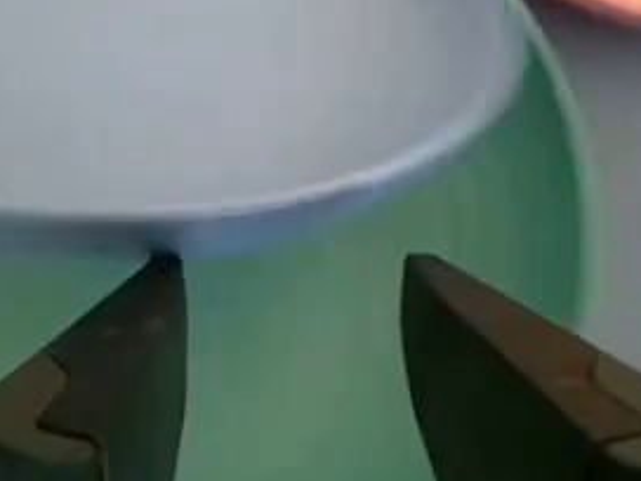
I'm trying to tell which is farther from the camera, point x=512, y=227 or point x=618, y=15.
point x=618, y=15

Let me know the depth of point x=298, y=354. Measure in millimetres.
Approximately 220 mm.

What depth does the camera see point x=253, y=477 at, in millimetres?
About 208 mm from the camera.

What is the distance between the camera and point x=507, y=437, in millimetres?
I'd estimate 81 mm.

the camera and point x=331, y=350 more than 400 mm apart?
No

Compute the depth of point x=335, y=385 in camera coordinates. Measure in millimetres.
About 220 mm from the camera.

